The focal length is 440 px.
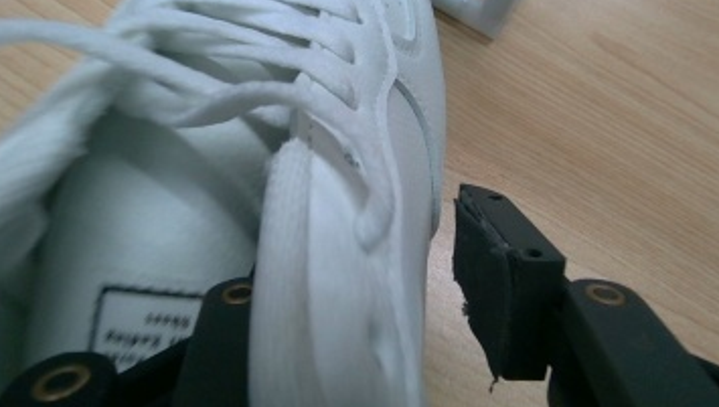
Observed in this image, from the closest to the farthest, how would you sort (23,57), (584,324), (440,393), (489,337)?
(584,324) < (489,337) < (440,393) < (23,57)

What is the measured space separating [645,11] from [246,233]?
21.9cm

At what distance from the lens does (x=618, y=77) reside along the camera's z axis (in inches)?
7.56

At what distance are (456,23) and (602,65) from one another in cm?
6.7

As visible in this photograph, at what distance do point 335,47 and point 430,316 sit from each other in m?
0.099

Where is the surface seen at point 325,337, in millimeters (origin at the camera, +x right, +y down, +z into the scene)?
(-5, 18, 59)

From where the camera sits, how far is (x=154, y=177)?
0.085 meters

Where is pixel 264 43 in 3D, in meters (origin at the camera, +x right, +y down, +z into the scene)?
(-0.020, -0.034, 0.092)

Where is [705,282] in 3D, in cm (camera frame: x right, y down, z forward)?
(13.0, 3.0, 16.6)

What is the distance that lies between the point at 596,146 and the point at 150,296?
173 millimetres

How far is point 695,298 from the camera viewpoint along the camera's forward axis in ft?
0.535

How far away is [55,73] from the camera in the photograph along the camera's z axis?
0.171m

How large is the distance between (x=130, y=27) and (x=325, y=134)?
0.049 metres

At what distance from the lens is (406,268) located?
0.075 meters

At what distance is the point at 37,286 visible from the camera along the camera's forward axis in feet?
0.268

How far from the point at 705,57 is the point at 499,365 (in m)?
0.203

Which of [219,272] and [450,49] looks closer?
[219,272]

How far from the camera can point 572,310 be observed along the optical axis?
0.226 feet

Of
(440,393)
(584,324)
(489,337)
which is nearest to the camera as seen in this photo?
(584,324)

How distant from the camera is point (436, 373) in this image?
148 millimetres

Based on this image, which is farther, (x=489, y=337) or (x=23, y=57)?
(x=23, y=57)

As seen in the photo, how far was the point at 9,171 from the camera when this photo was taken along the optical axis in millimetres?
74

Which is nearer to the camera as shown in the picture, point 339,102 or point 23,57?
point 339,102
